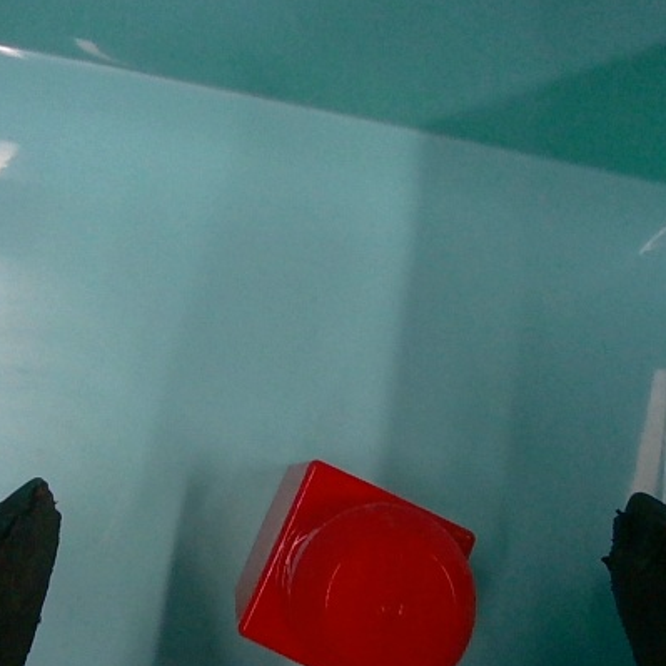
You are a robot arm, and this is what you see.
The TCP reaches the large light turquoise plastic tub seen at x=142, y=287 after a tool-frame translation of 37 mm left, 12 mm up and 59 mm forward.
